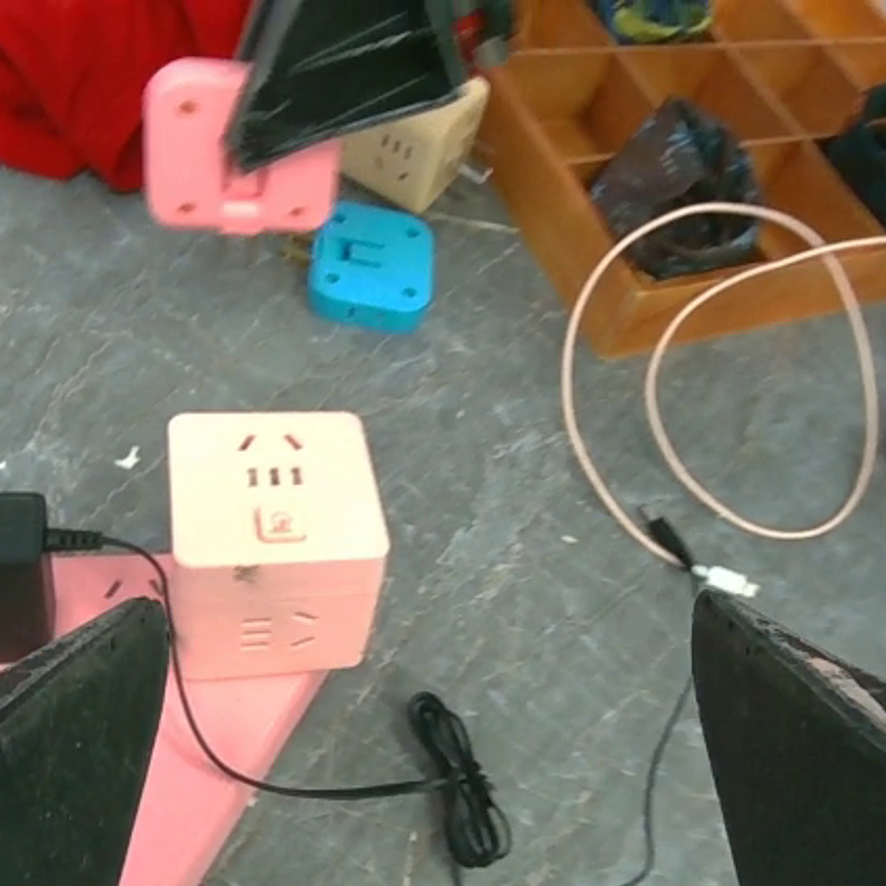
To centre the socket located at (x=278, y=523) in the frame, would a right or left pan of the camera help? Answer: left
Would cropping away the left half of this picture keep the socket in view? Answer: no
